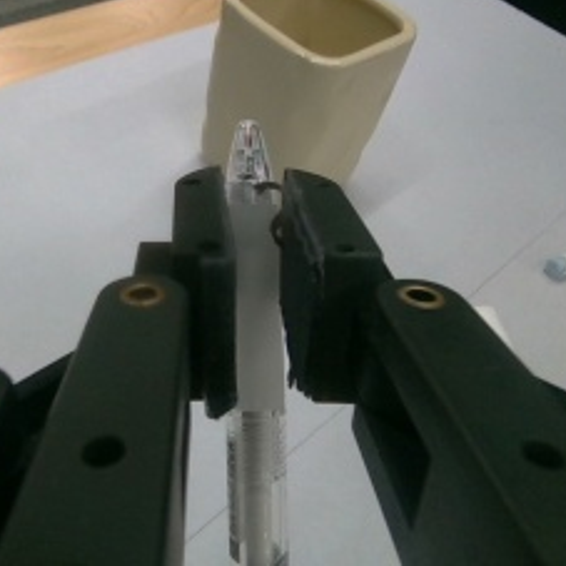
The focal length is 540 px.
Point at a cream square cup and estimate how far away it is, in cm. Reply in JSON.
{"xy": [312, 68], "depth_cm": 23.8}
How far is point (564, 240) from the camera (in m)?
0.346
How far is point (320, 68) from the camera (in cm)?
23.8
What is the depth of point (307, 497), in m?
0.229
